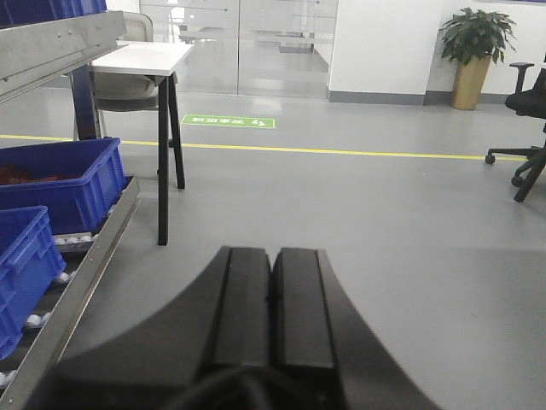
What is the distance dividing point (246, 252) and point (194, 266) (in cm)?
160.6

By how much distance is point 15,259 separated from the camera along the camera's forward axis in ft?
2.80

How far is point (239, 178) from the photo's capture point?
2455 mm

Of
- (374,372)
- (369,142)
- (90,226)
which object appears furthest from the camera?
(369,142)

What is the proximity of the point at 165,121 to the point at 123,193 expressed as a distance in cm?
43.7

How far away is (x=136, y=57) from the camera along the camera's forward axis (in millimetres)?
1748

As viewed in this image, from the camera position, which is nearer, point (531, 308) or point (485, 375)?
point (485, 375)

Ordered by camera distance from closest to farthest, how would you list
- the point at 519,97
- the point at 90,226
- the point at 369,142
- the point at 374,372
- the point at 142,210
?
the point at 374,372, the point at 90,226, the point at 142,210, the point at 519,97, the point at 369,142

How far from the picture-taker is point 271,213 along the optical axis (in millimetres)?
2099

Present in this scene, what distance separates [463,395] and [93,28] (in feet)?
4.83

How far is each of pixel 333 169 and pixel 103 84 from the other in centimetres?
143.1

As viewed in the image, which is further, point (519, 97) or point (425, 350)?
point (519, 97)

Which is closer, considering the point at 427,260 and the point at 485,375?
the point at 485,375

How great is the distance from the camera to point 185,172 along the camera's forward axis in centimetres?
249.3

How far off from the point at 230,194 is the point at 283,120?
150.7cm

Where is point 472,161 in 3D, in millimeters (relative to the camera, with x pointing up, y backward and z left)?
(165, -2923, -1428)

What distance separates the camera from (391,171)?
269.3 centimetres

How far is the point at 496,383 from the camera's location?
1.24 m

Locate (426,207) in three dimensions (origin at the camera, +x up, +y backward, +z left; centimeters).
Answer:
(-11.3, -225.1, -86.3)

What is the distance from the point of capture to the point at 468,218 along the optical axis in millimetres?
2161

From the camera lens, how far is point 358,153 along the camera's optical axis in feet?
9.75

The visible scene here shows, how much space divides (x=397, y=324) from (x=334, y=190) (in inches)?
40.75

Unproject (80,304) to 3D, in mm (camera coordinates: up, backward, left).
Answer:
(-288, -1032, 446)
